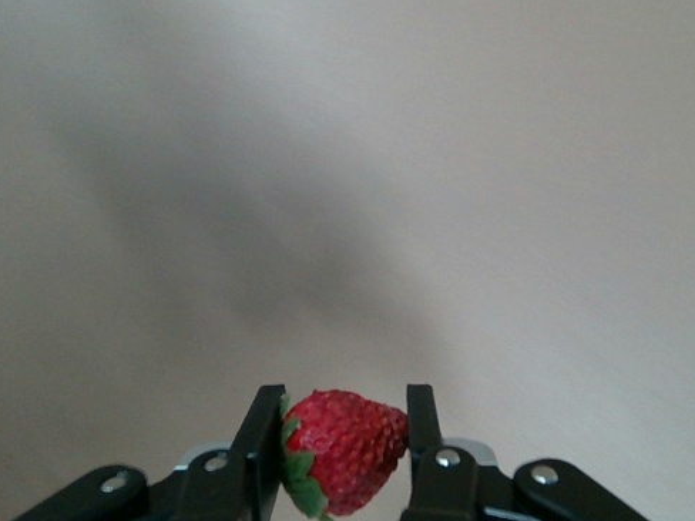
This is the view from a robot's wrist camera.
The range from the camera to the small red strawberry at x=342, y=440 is 0.13 meters.
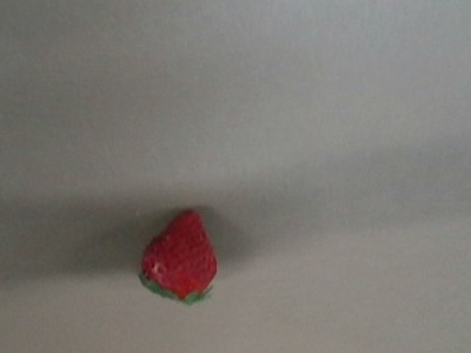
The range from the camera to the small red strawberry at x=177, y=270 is 0.23 meters.
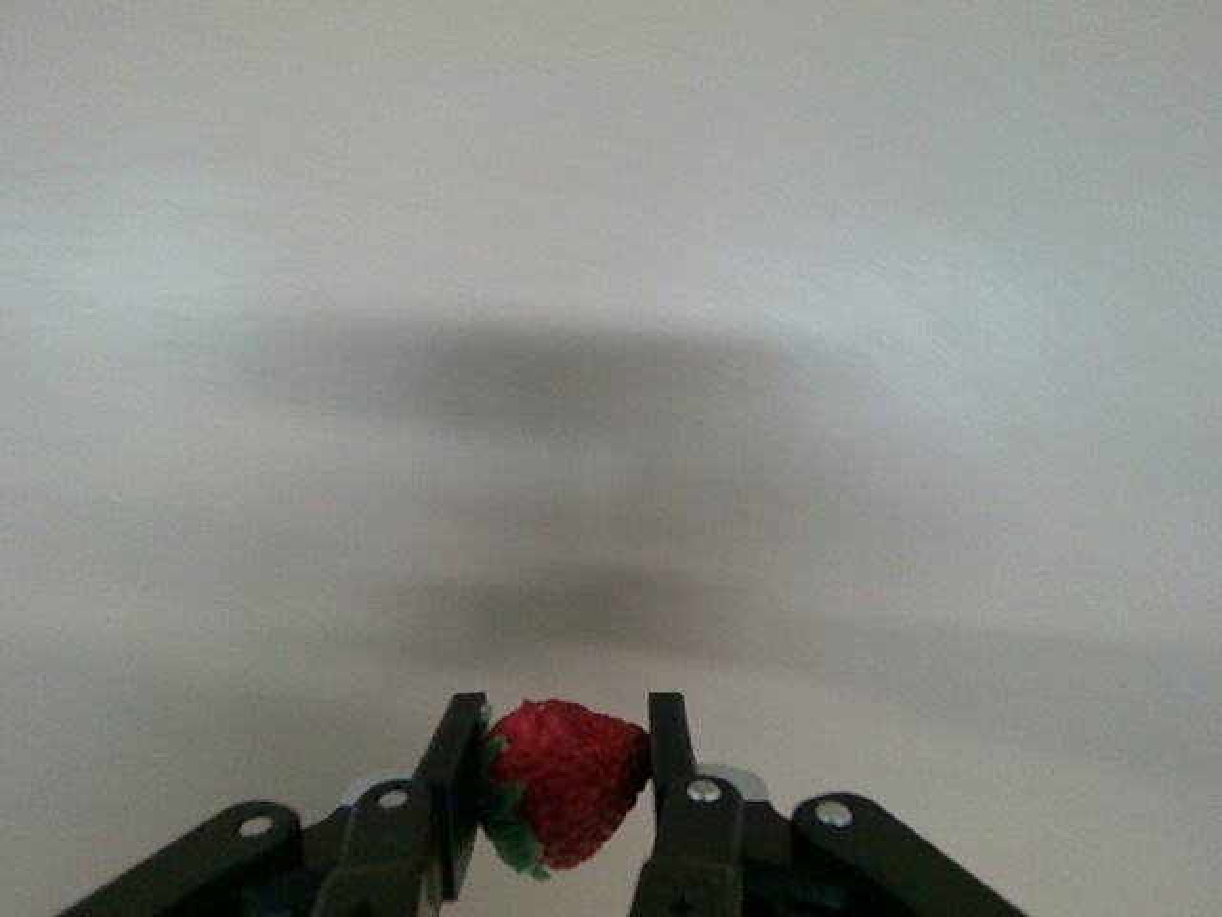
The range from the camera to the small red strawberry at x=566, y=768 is 0.13 meters.
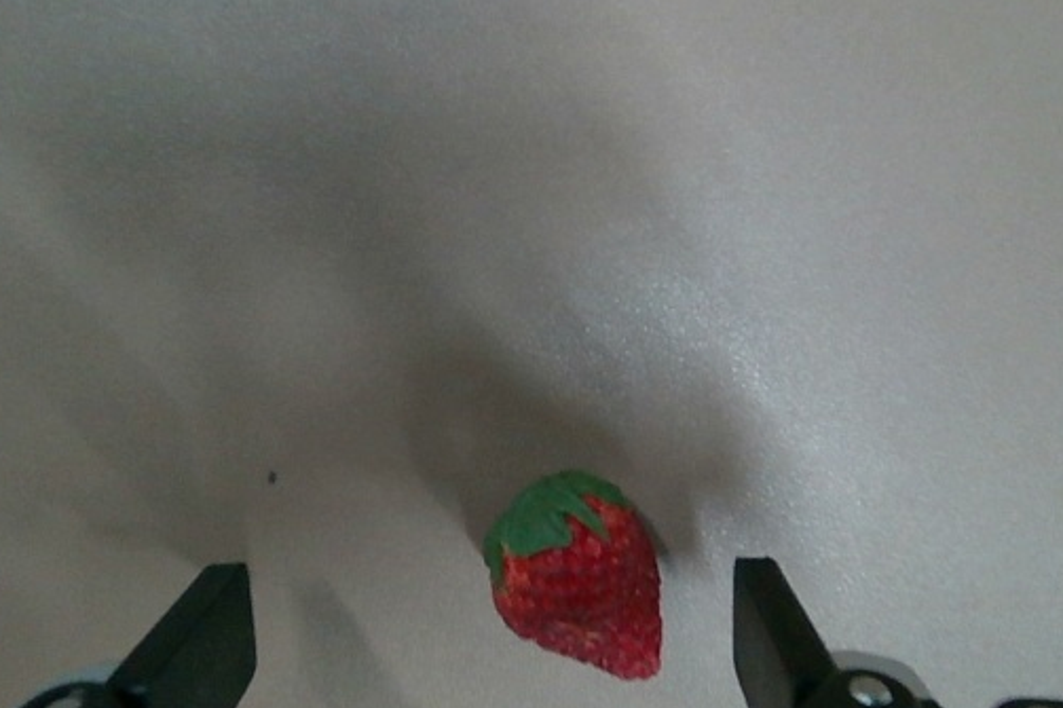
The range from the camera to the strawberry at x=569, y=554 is 0.14 meters.
